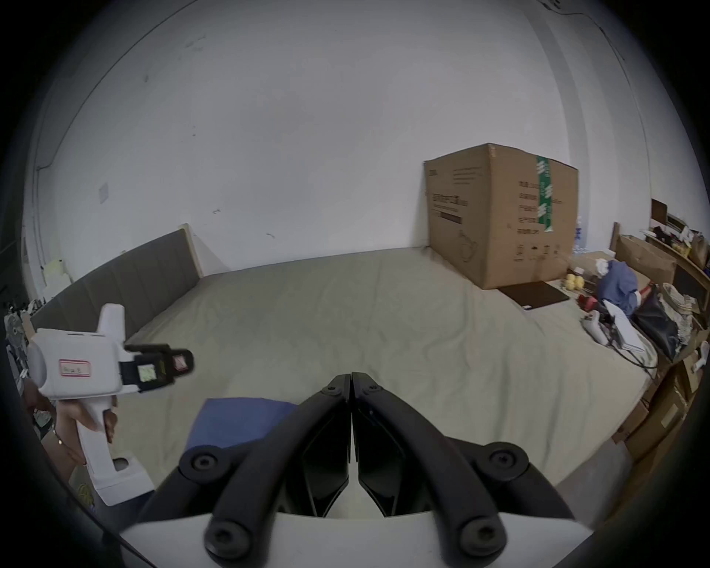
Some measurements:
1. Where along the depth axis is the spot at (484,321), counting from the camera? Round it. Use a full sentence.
The spot at (484,321) lies at roughly 0.51 meters from the camera.
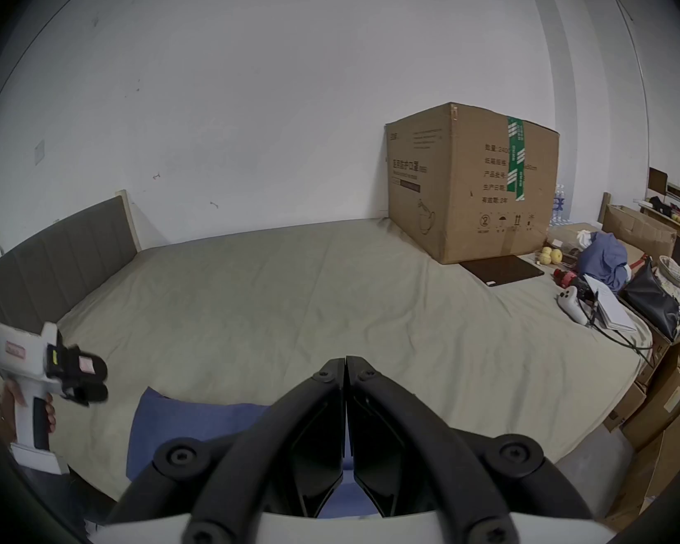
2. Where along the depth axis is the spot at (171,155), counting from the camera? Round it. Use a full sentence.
The spot at (171,155) lies at roughly 0.93 meters from the camera.
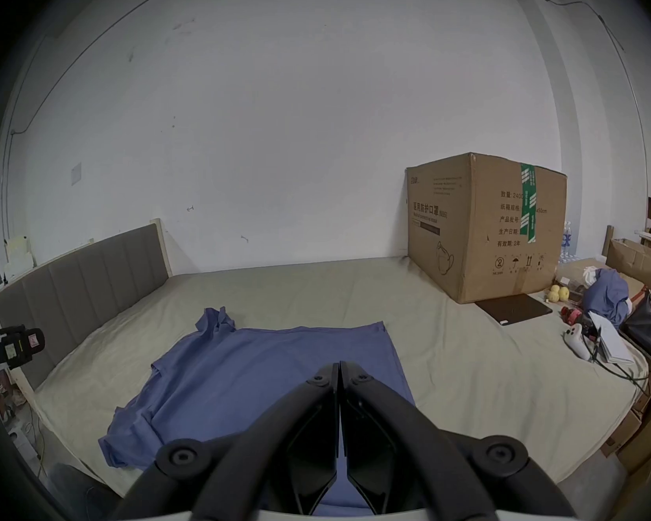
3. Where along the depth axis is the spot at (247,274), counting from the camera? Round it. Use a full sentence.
The spot at (247,274) lies at roughly 1.13 meters from the camera.
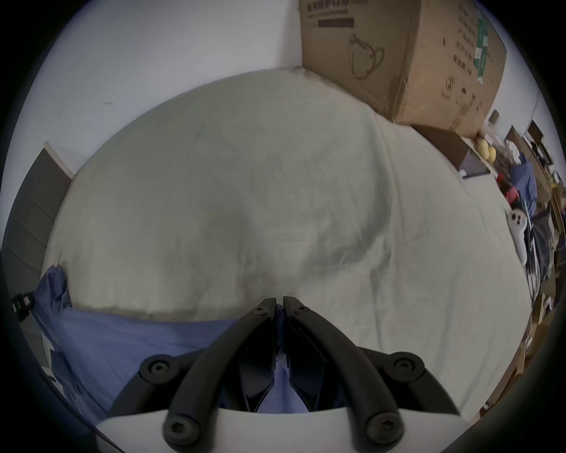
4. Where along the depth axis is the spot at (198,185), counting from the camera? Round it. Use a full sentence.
The spot at (198,185) lies at roughly 0.19 meters from the camera.
